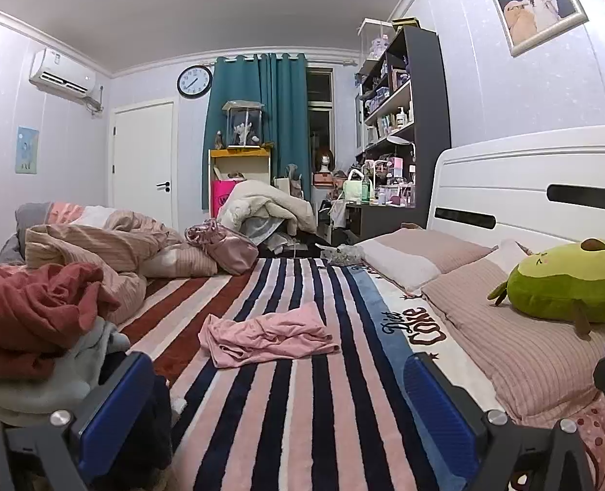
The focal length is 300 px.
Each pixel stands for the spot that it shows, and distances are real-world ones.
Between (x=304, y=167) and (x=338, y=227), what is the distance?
3.981ft

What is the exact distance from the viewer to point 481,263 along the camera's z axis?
845 millimetres

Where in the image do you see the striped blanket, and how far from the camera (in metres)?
[304,425], 0.375 metres

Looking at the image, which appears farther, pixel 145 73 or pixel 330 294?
pixel 145 73

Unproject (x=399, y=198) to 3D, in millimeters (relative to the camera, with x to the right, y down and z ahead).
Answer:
(633, -312, 1864)

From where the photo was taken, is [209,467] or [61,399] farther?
[209,467]

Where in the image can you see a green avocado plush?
(576, 283)

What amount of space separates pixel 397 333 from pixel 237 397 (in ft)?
1.42

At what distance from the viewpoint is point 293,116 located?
9.691ft

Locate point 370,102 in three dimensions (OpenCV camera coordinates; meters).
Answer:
(0.648, -1.339, 2.494)

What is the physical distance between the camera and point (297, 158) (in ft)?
9.86

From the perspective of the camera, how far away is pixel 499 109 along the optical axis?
109.0cm

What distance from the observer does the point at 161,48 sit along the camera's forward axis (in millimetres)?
2554

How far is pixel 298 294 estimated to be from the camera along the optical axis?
38.84 inches

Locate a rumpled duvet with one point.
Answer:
[101,245]

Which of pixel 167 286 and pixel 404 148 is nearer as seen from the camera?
pixel 167 286

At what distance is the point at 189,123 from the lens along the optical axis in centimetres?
299.0

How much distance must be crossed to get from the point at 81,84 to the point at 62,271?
3.21 metres

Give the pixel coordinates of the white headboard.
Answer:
(546,171)

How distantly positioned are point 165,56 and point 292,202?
258.8cm

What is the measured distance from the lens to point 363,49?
2.33 m

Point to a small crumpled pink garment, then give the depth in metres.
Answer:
(268, 336), 0.608 metres
